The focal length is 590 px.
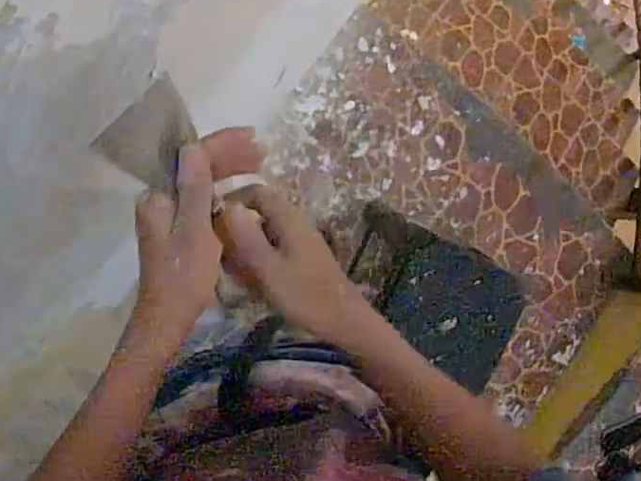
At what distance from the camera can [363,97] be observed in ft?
4.68

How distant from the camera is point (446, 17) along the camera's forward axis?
1.66 meters

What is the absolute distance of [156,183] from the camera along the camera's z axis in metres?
0.34

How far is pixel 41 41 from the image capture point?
10.31 inches

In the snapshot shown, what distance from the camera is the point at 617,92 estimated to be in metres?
2.00

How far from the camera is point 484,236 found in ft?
4.79

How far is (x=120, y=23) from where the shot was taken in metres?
0.33

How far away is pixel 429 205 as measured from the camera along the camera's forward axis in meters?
1.46

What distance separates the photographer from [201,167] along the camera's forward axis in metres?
0.35
